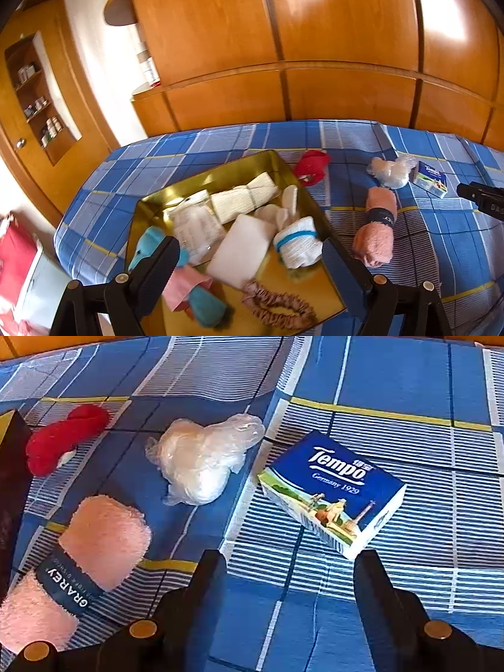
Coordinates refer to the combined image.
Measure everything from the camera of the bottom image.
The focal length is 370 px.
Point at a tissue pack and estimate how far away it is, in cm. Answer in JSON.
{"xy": [332, 493], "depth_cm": 20.3}
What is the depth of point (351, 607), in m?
0.183
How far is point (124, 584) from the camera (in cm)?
20.8
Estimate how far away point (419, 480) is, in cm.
23.3
